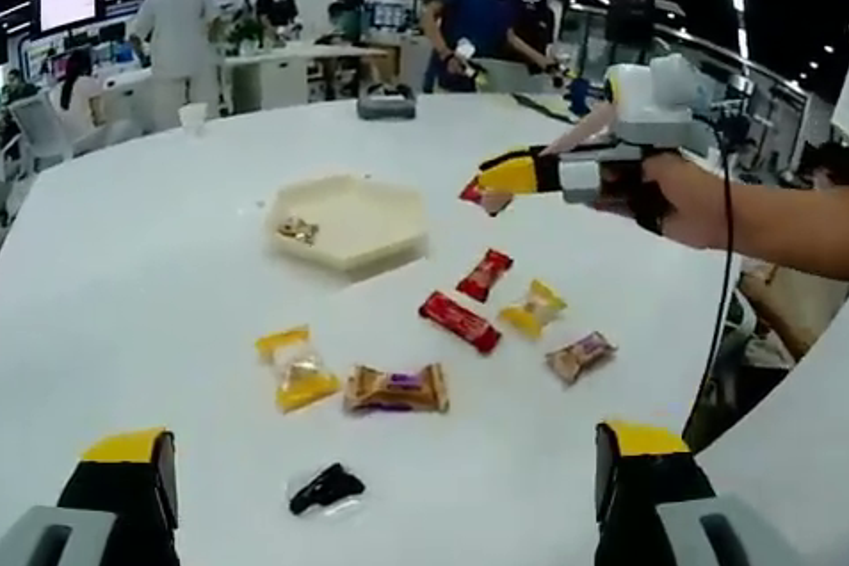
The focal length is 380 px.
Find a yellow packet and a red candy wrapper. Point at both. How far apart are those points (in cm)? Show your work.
Yellow packet: pixel (307, 383), depth ≈ 29.2 cm
Red candy wrapper: pixel (449, 315), depth ≈ 36.2 cm
Offset in the image plane ≈ 13.6 cm
Depth offset = 36.2 - 29.2 = 7.0 cm
Distance = √(offset in the image plane² + depth offset²) = √(13.6² + 7.0²) = 15.3 cm
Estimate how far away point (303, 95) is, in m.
2.76
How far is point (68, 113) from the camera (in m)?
1.48
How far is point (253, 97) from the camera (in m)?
2.67
